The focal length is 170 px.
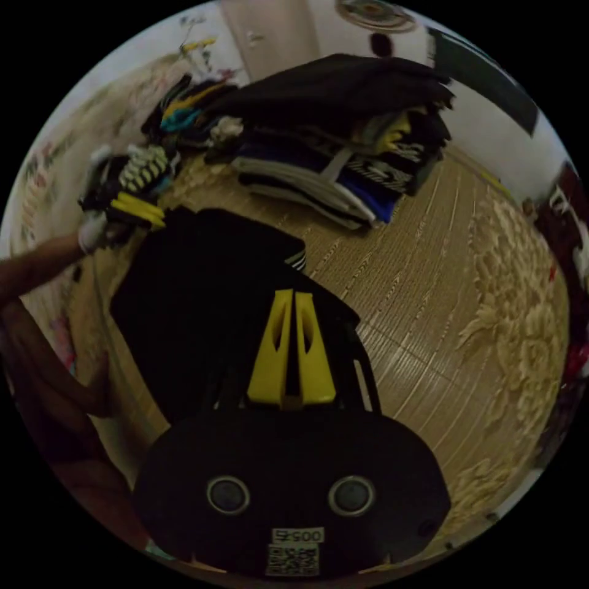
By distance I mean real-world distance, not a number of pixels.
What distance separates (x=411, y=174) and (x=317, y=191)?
0.406 feet

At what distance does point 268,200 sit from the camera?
299 mm

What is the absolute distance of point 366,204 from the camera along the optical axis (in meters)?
0.183

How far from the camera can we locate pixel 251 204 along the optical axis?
0.995ft

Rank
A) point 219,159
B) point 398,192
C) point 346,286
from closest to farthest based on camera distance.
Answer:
point 398,192
point 346,286
point 219,159

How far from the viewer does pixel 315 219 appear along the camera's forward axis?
10.70 inches

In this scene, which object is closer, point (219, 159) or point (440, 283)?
point (440, 283)

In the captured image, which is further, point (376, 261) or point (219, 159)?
point (219, 159)

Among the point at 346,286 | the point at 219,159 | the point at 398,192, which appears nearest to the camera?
the point at 398,192

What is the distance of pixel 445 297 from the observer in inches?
8.00

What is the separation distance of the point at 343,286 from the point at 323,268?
0.039 m

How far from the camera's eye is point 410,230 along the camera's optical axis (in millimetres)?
237

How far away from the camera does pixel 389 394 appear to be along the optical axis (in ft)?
0.623

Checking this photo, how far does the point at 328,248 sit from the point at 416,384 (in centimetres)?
23.9

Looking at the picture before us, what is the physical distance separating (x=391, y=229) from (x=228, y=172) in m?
0.395

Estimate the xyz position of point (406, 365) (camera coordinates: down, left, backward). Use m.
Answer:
(0.091, -0.155, -0.195)

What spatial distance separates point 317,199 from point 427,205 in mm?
227

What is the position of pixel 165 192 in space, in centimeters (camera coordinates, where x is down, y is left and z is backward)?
(-33.4, 39.9, -39.5)

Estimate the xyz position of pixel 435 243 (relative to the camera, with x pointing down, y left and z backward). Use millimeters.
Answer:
(-95, -243, -224)

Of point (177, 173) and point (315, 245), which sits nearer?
point (315, 245)

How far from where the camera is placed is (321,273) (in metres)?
0.247

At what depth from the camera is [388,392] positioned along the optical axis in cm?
19.1

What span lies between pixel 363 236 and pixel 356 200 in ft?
0.251
